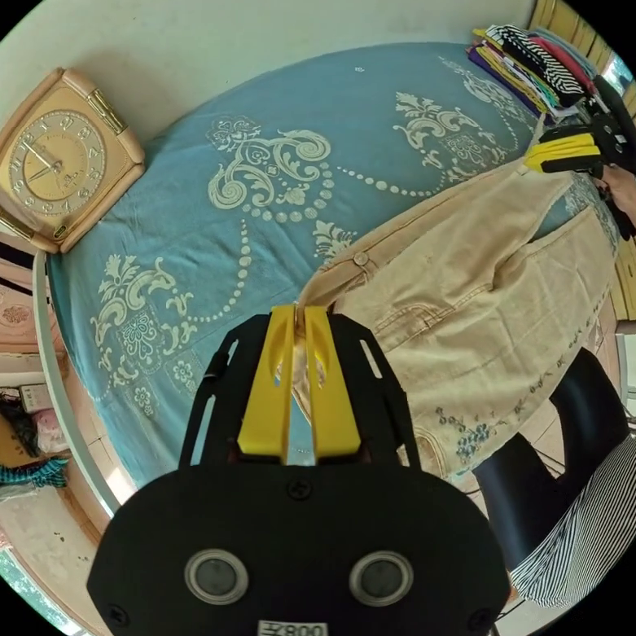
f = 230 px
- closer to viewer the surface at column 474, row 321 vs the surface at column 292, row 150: The surface at column 474, row 321.
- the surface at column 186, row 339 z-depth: 41.4 cm.
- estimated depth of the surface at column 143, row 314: 42.0 cm.
